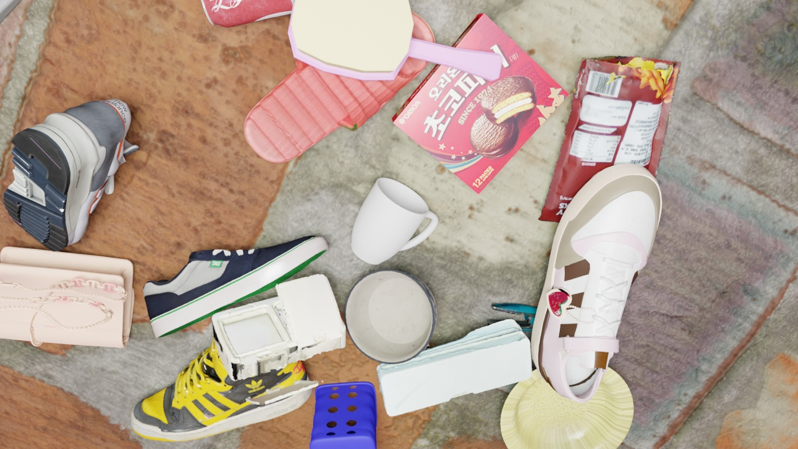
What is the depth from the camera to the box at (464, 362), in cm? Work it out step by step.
Opposite edges: (380, 388), (530, 346)
Physical size across the view ≈ 20.0 cm
Size in pixels = √((530 − 380)² + (388 − 346)²) = 156 px
Focal length ≈ 570 px
Depth = focal length × physical size ÷ size in pixels = 570 × 20.0 ÷ 156 = 73.1 cm
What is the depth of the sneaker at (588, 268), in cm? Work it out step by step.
Opposite edges: (631, 164), (557, 393)
Physical size across the view ≈ 28.0 cm
Size in pixels = √((631 − 557)² + (393 − 164)²) = 241 px
Depth = focal length × physical size ÷ size in pixels = 570 × 28.0 ÷ 241 = 66.2 cm
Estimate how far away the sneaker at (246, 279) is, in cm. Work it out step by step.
Opposite edges: (149, 318), (323, 237)
Physical size across the view ≈ 23.3 cm
Size in pixels = √((323 − 149)² + (318 − 237)²) = 192 px
Depth = focal length × physical size ÷ size in pixels = 570 × 23.3 ÷ 192 = 69.2 cm
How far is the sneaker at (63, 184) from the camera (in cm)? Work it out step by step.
Opposite edges: (70, 107), (70, 245)
Physical size across the view ≈ 15.3 cm
Size in pixels = 245 − 107 = 138 px
Depth = focal length × physical size ÷ size in pixels = 570 × 15.3 ÷ 138 = 63.2 cm
